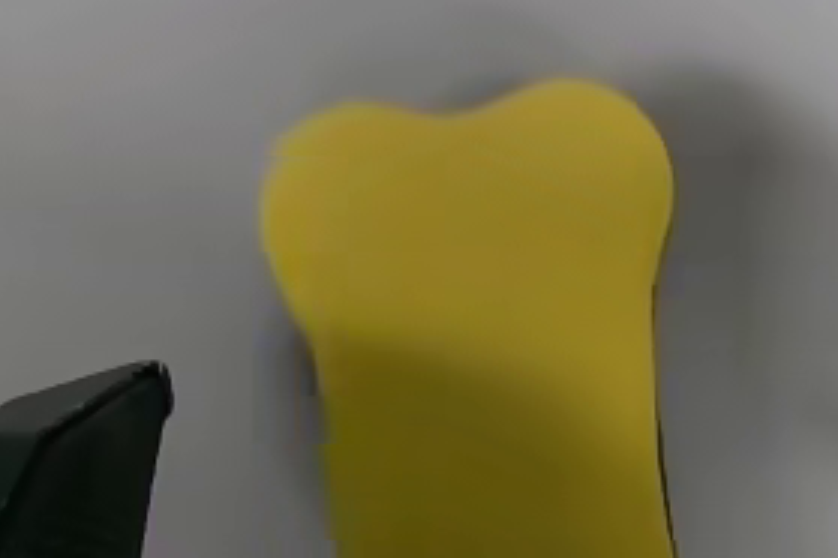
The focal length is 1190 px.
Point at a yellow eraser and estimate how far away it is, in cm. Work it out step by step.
Location: (497, 484)
Edges: (332, 512), (663, 481)
Span in the image = √((663 - 332)² + (512 - 481)²) = 332 px
Physical span ≈ 3.0 cm
Depth = focal length · physical span / span in the image = 1190 · 3.0 / 332 = 10.8 cm
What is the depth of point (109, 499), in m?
0.09
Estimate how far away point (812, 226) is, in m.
0.12
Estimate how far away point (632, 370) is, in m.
0.11
